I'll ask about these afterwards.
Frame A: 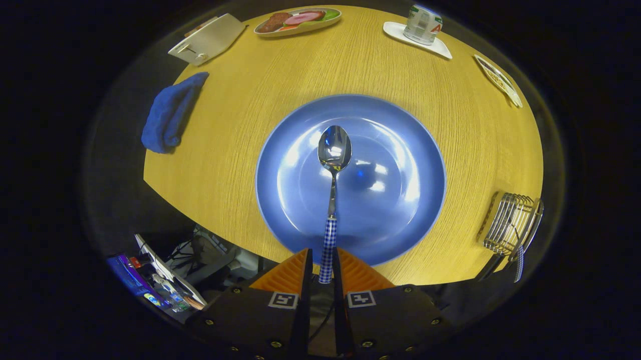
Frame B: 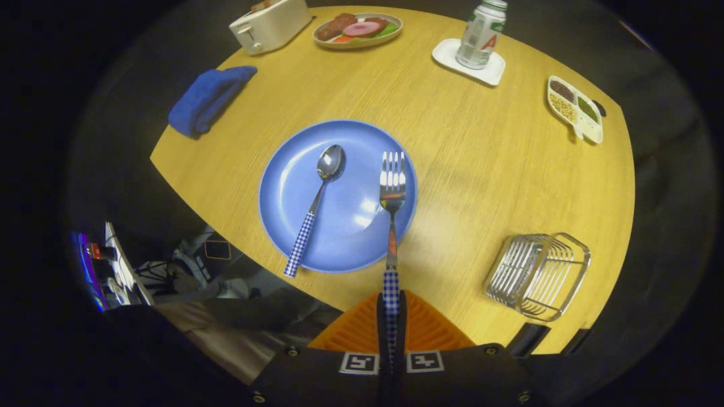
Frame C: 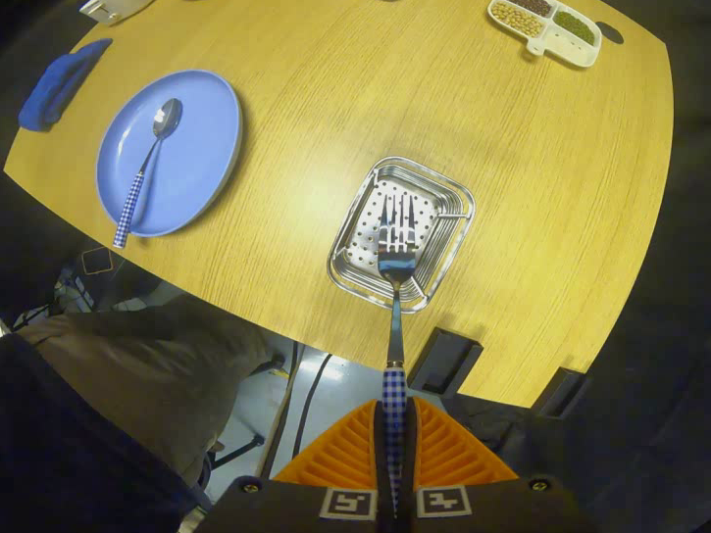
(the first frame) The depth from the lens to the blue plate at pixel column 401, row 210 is 169 millimeters.
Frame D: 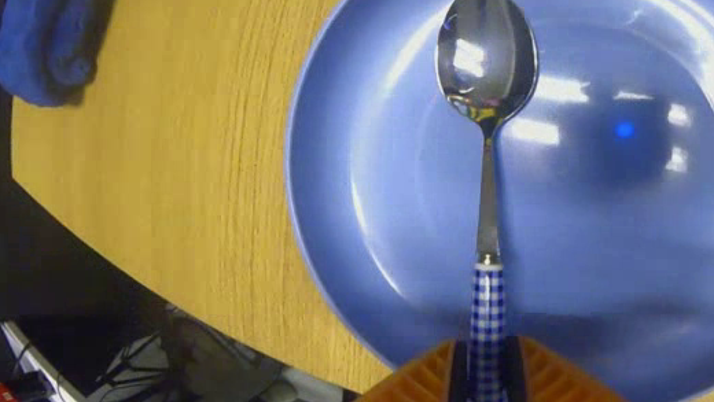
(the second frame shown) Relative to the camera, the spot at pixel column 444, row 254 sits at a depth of 257 millimeters.
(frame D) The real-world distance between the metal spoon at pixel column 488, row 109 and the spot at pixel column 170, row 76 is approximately 189 millimeters.
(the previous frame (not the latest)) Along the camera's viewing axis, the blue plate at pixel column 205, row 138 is 291 millimeters out.
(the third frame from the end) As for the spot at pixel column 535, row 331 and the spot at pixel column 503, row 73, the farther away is the spot at pixel column 503, row 73.
